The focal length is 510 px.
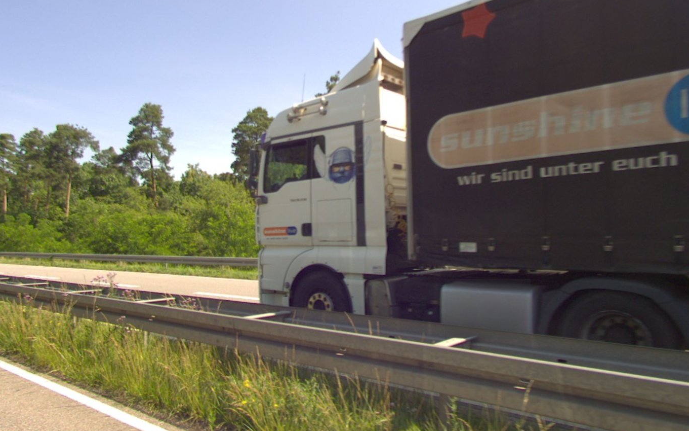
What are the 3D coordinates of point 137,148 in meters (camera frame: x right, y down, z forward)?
(-21.84, -6.83, 51.97)

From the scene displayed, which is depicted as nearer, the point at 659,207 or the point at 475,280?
the point at 659,207

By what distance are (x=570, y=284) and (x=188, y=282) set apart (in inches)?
578

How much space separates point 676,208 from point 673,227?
164 mm

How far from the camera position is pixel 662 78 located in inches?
182

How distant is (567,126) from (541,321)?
1935 millimetres

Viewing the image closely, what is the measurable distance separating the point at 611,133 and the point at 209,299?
9967 mm

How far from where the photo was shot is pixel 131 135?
2150 inches

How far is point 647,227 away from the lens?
183 inches

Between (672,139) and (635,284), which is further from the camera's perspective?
(635,284)

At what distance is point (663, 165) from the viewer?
4611 mm

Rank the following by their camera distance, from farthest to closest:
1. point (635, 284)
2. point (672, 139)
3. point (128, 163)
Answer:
1. point (128, 163)
2. point (635, 284)
3. point (672, 139)

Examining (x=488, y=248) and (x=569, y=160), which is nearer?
(x=569, y=160)

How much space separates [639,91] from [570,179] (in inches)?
35.9

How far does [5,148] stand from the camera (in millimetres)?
74123

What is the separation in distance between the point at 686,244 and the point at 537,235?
120 centimetres

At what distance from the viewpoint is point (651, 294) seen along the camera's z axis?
4.65 metres

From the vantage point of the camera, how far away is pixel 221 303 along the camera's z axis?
11.8 metres

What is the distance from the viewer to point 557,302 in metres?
5.31

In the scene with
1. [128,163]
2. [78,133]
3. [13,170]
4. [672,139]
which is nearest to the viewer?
[672,139]

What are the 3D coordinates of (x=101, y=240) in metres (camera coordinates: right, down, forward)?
(-15.59, 1.56, 31.23)

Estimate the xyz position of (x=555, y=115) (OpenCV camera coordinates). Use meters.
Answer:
(2.03, -0.93, 5.11)

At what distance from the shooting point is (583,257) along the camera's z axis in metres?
4.96
